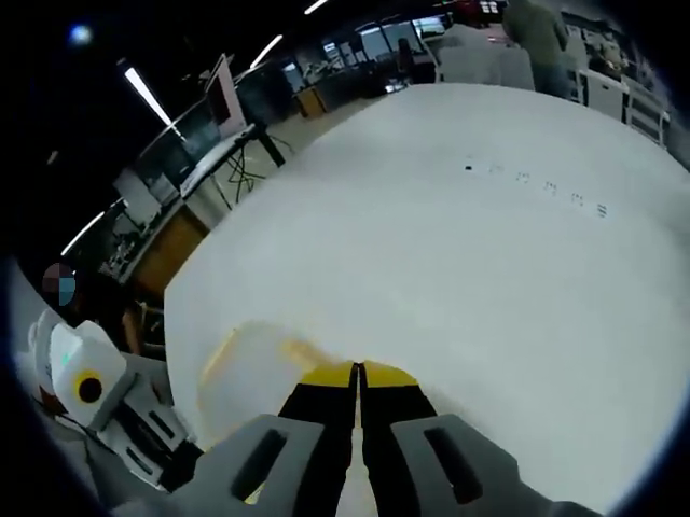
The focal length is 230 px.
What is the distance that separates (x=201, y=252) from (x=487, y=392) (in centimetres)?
62.2

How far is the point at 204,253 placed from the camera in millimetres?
473

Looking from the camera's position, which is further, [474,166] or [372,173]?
[372,173]

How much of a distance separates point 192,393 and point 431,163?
0.52 meters

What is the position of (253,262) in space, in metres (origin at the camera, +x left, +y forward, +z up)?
(0.165, 0.352, 0.001)

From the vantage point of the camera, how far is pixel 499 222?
0.21 meters

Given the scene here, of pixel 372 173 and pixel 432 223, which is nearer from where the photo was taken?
pixel 432 223

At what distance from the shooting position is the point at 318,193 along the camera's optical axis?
39.9cm

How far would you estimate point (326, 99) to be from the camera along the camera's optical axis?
3970 mm

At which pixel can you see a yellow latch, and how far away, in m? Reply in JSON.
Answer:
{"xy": [306, 352], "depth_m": 0.217}

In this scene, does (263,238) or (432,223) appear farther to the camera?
(263,238)

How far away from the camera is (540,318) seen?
0.467 ft

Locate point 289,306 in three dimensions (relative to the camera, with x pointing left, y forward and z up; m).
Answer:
(0.077, 0.263, -0.053)

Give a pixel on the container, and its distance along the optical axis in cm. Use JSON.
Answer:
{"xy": [253, 377], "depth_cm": 21.9}

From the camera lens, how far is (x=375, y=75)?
11.080 ft

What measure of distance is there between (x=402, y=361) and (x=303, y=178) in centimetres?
42.8

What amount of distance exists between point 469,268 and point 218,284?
39.3 centimetres

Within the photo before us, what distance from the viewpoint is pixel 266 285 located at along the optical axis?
0.30m

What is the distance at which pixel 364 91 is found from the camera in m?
3.72
